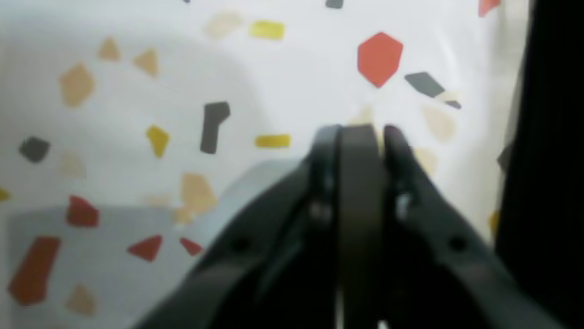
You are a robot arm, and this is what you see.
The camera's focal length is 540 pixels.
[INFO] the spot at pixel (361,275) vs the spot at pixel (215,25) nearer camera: The spot at pixel (361,275).
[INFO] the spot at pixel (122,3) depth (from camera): 0.15 meters.
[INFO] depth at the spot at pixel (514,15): 0.14 meters.
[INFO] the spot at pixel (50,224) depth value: 0.16 meters.
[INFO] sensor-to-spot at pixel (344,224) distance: 0.10 meters.
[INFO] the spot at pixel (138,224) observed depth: 0.16 meters.
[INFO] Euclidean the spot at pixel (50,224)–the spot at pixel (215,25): 0.07 meters.
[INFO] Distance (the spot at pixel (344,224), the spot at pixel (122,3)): 0.09 meters.
